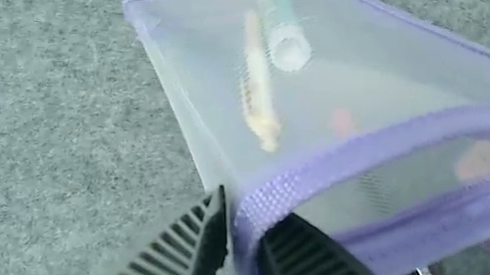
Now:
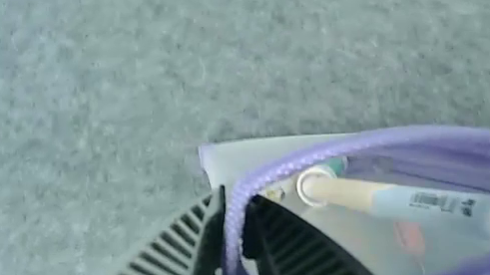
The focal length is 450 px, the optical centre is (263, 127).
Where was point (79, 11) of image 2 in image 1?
out of view
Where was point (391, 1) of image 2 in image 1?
out of view
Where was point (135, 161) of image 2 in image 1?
[37, 171]
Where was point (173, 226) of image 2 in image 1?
on the gripper
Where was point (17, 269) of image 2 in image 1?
out of view
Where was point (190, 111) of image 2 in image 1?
[88, 99]
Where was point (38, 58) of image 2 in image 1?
out of view
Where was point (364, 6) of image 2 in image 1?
out of view
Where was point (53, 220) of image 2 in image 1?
out of view
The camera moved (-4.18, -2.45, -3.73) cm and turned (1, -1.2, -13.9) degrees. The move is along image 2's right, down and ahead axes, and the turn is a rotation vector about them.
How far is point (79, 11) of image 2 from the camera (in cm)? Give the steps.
In image 1: out of view, so can't triangulate
Depth by eye ≈ 32.4 cm
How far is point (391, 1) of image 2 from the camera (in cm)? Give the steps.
In image 1: out of view, so can't triangulate
Depth by eye ≈ 33.6 cm
